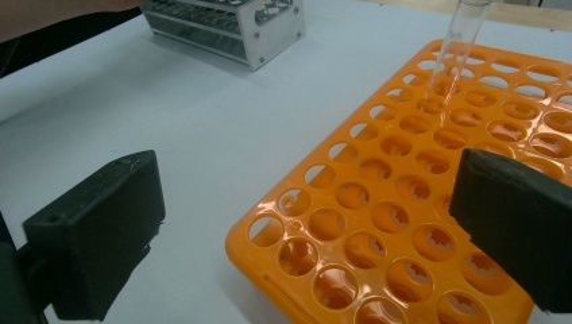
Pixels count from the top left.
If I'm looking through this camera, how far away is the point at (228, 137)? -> 281 mm.
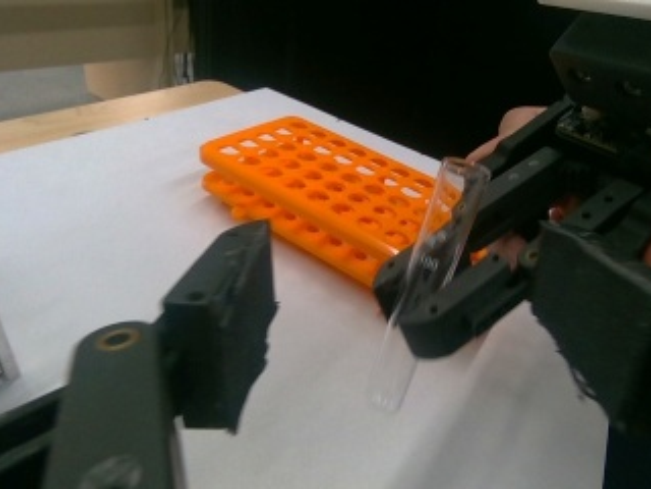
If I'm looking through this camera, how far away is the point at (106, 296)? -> 285 mm.
